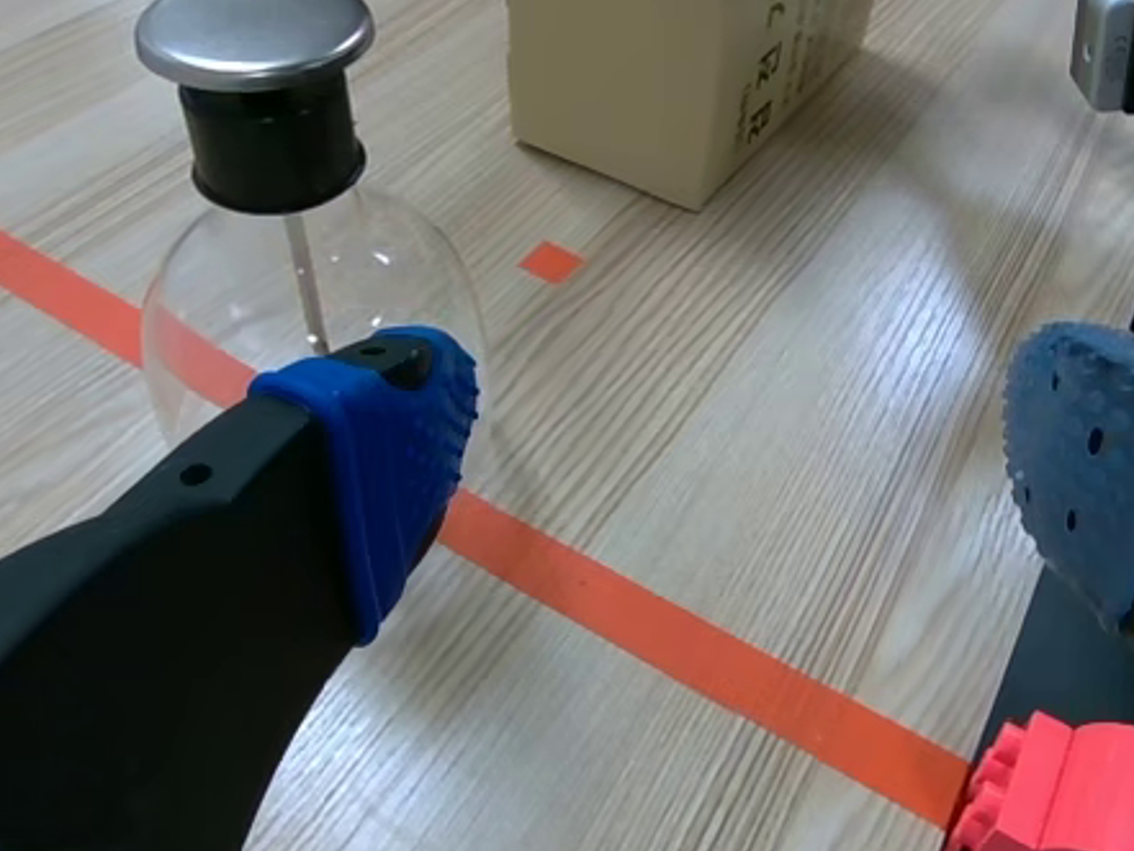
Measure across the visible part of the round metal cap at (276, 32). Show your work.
True size ≈ 4.8 cm
Edge pixels: (137, 32), (374, 32)
Size in the image = 374 - 137 = 237 px
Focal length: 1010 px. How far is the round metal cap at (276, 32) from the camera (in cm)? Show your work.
Distance = focal length × true size / size in the image = 1010 × 4.8 / 237 = 20.5 cm
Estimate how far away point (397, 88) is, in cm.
47.9
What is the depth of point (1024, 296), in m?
0.396
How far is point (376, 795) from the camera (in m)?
0.251
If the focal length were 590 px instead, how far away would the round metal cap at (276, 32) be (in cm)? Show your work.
Distance = focal length × true size / size in the image = 590 × 4.8 / 237 = 11.9 cm
